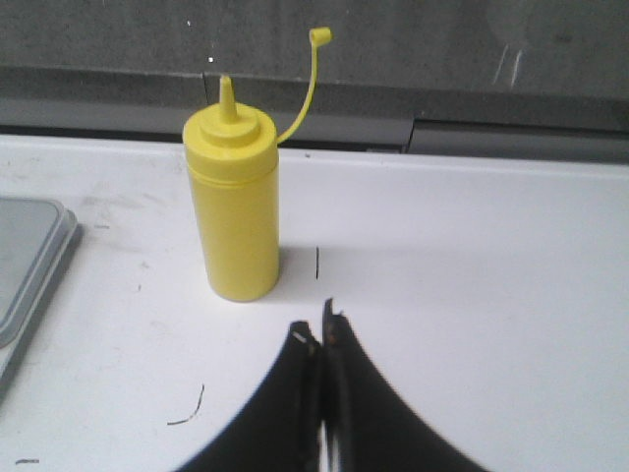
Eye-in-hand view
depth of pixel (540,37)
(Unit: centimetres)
57.2 cm
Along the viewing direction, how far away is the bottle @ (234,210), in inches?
12.8 in
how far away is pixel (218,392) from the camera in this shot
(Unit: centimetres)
36.2 cm
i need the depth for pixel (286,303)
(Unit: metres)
0.417 m
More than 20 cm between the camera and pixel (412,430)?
No
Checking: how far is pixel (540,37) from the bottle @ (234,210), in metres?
0.456 m
